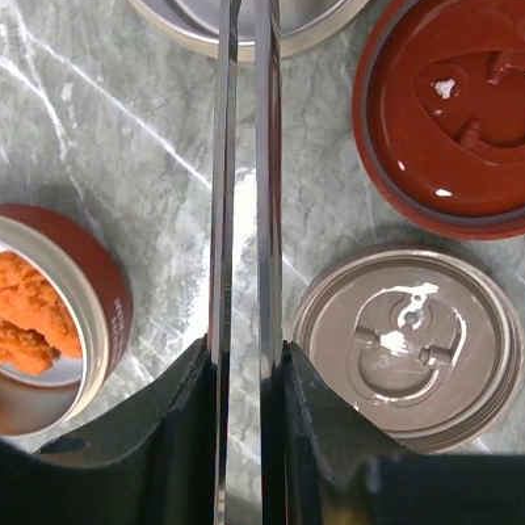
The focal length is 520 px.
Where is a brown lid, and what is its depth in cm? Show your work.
Position in the image: (412, 335)
Endpoints: (334, 269), (502, 410)
Size in the image = √((502 - 334)² + (410 - 269)²) = 219 px
Physical size ≈ 11.5 cm
Depth = focal length · physical size / size in the image = 520 · 11.5 / 219 = 27.3 cm
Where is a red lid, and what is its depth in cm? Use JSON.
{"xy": [500, 92], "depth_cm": 22.0}
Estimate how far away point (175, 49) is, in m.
0.238
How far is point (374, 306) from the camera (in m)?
0.263
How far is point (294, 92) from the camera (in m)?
0.237
